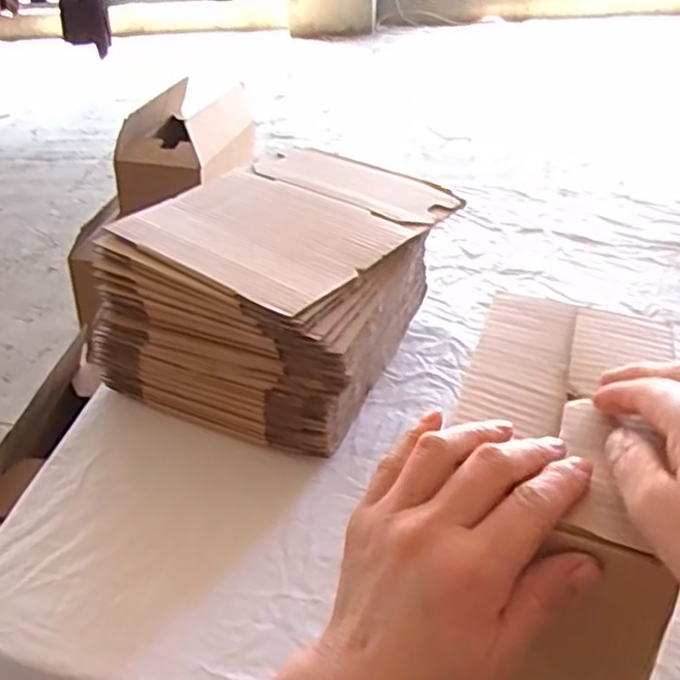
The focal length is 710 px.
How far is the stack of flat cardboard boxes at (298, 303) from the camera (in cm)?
72.1
